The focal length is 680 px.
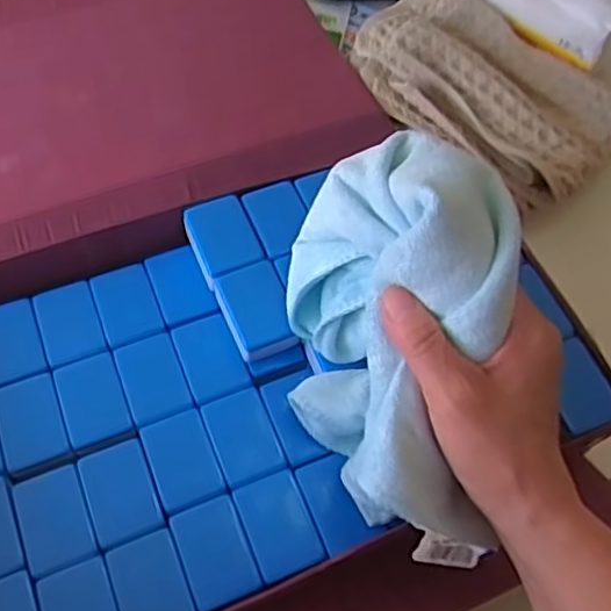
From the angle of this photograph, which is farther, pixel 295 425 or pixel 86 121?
pixel 86 121

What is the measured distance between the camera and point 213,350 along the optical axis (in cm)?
40.9

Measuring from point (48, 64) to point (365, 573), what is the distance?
0.451 metres

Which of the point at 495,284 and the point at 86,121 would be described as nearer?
the point at 495,284

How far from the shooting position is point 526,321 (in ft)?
1.059

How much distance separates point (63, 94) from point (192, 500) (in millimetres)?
341

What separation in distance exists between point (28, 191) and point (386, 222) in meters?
0.292

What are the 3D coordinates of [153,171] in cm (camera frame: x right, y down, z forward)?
(-11.4, -10.1, 50.3)

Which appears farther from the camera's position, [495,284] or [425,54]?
[425,54]

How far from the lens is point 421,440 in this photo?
0.320m

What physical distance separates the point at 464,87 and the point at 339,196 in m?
0.274

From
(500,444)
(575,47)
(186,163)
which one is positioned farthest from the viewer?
(575,47)

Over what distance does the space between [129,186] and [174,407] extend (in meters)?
0.185

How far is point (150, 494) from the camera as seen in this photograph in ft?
1.224

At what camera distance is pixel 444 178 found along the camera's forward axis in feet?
0.998

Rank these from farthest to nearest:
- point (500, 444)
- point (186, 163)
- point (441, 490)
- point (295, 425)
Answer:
point (186, 163), point (295, 425), point (441, 490), point (500, 444)

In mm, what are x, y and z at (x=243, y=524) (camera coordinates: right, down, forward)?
(-34, 116, 373)

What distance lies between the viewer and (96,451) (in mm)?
379

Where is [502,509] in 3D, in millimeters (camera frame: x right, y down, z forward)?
(85, 88, 316)

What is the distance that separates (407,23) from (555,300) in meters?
0.286

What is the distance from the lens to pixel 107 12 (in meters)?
0.584

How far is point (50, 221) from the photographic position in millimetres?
475

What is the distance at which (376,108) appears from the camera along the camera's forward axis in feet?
1.792
